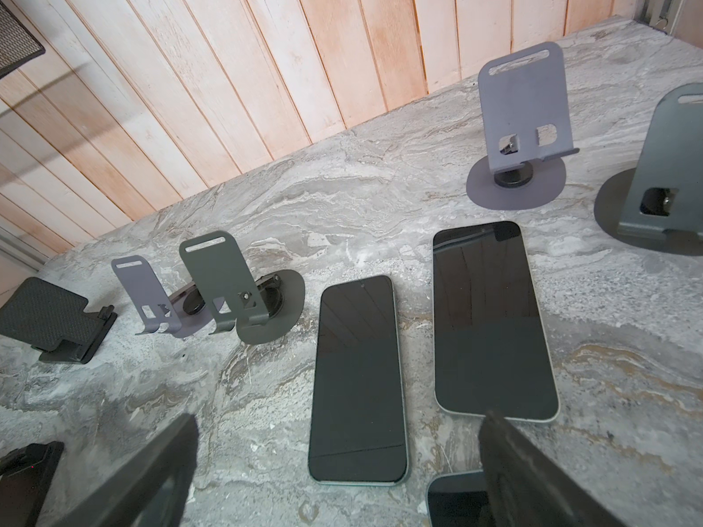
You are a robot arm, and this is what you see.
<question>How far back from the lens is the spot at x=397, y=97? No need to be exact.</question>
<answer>47 centimeters.</answer>
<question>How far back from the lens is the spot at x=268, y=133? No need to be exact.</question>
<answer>50 centimeters.</answer>
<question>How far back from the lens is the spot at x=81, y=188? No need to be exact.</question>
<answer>56 centimeters.</answer>
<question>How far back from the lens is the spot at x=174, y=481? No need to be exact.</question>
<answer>8 centimeters.</answer>
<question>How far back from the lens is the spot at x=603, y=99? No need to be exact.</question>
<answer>32 centimeters.</answer>
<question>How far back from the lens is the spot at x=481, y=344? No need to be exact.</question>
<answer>21 centimeters.</answer>
